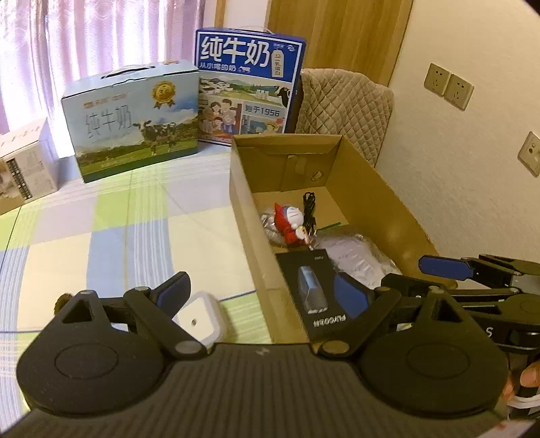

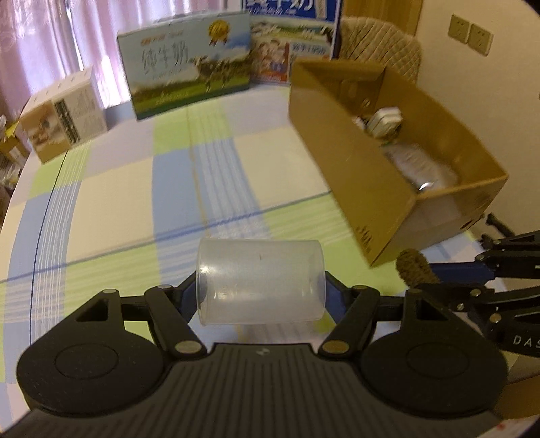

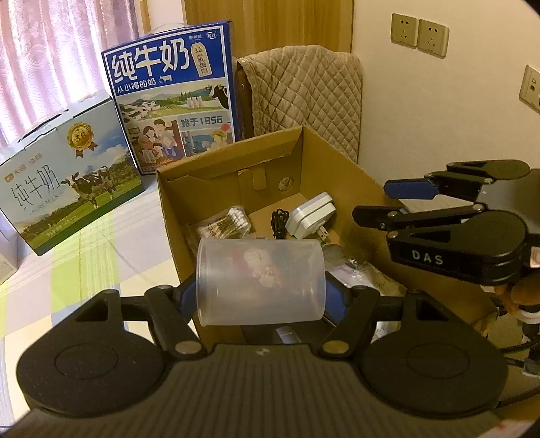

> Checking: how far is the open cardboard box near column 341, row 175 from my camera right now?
29.8 centimeters
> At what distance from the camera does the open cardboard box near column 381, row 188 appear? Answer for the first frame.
35.9 centimeters
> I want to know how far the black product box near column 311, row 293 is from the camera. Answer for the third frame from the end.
30.1 centimeters
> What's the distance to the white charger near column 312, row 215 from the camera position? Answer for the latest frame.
31.4 centimeters
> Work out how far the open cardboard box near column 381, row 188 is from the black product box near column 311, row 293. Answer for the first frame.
19.5 centimeters
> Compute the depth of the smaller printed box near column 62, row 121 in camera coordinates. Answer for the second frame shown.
36.2 centimeters
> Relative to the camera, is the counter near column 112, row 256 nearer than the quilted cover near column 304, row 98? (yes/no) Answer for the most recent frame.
Yes
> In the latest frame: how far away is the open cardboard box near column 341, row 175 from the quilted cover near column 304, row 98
36.4 centimeters
